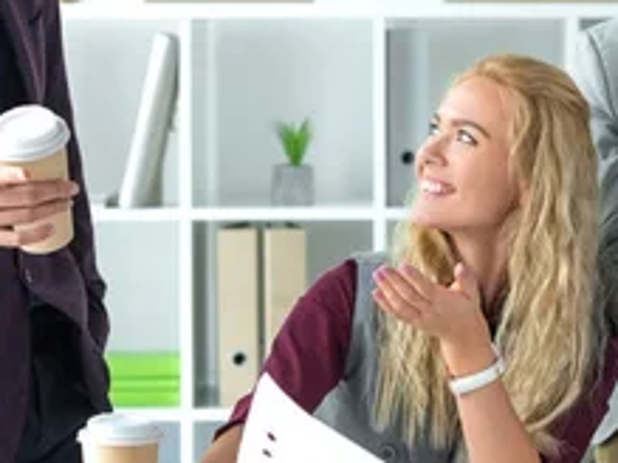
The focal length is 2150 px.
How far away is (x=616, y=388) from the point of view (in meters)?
2.80

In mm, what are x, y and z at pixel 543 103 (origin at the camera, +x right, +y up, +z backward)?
(275, 151, -2513)

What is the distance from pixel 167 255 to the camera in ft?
14.9

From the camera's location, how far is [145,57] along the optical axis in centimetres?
447

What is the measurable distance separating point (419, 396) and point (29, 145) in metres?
0.57

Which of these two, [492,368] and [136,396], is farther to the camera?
[136,396]

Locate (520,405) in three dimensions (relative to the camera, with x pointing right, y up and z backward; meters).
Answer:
(0.24, -0.20, -2.42)

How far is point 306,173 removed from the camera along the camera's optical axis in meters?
4.27

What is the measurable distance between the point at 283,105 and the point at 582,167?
200 cm

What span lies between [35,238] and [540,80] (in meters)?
0.67

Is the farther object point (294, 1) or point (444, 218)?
point (294, 1)

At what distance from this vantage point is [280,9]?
411 centimetres

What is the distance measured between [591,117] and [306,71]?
176 centimetres

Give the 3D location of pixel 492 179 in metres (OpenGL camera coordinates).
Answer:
(0.21, 0.06, -2.50)

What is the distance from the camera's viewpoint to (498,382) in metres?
2.27

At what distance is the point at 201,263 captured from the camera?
14.0 ft

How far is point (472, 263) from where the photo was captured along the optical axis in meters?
2.53

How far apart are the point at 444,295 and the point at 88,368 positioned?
26.1 inches

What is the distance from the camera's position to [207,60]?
426 centimetres

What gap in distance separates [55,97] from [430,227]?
0.59 metres

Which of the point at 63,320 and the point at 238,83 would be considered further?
the point at 238,83
